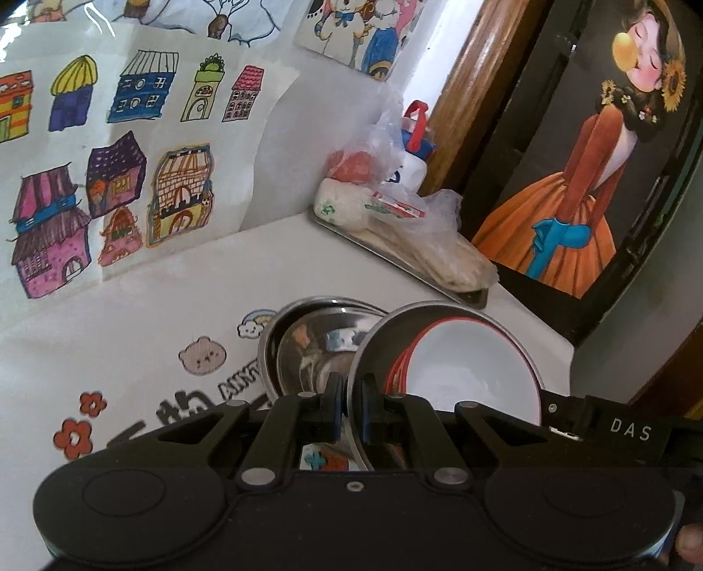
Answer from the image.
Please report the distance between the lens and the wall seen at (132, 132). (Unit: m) Approximately 0.192 meters.
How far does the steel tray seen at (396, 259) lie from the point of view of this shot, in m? Roughly 0.458 meters.
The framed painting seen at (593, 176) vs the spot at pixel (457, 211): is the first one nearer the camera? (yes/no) No.
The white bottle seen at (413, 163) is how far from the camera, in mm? Estimated at 504 millimeters.
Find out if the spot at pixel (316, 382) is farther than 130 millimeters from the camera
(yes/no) Yes.
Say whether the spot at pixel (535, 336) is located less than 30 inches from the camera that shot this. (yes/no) Yes.
